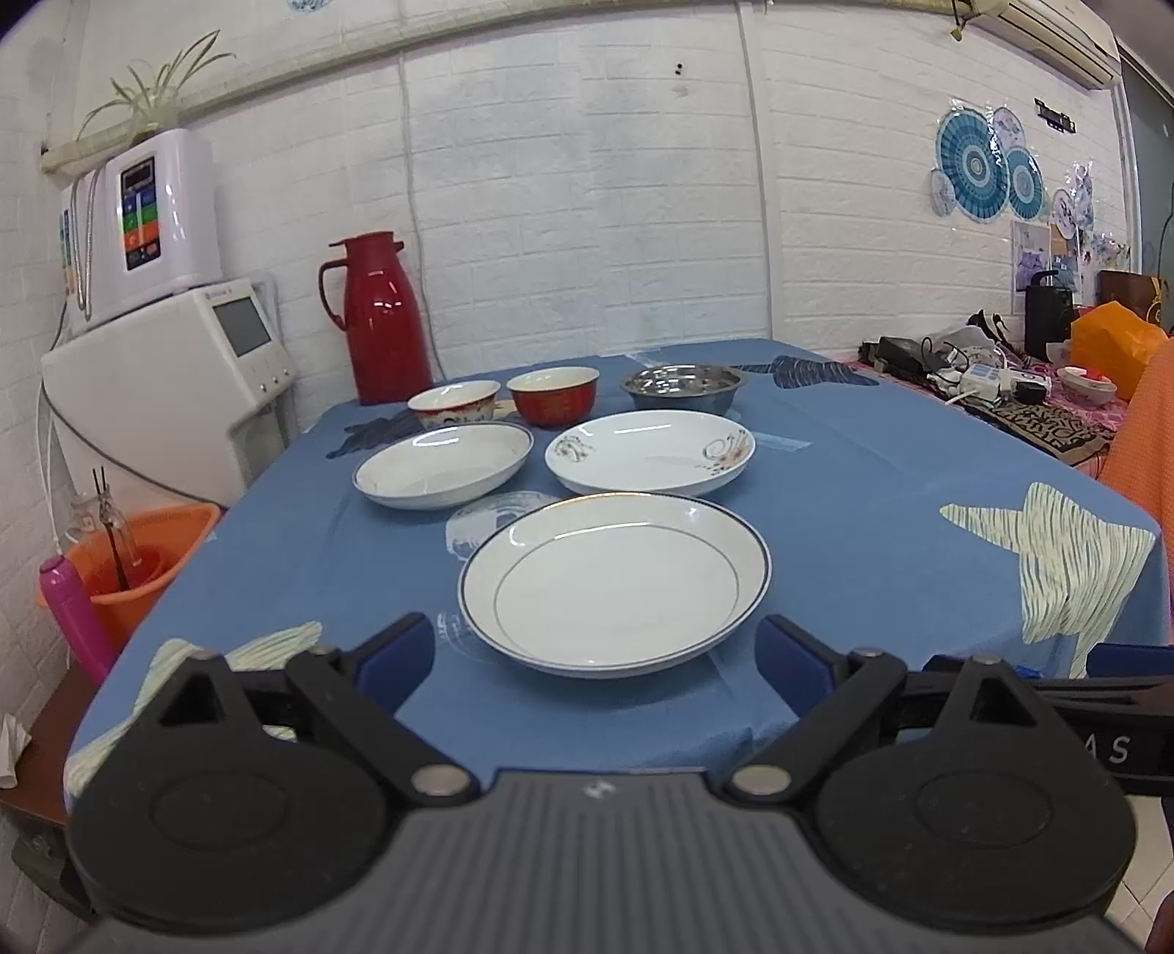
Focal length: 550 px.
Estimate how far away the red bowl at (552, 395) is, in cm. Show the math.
True span ≈ 9.3 cm
Edge pixels: (515, 406), (595, 390)
Span in pixels = sqrt((595 - 515)^2 + (406 - 390)^2) = 82 px
Distance = focal length * true span / span in pixels = 550 * 9.3 / 82 = 62.4 cm
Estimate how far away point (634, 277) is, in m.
0.990
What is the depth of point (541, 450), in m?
0.578
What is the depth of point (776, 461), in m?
0.491
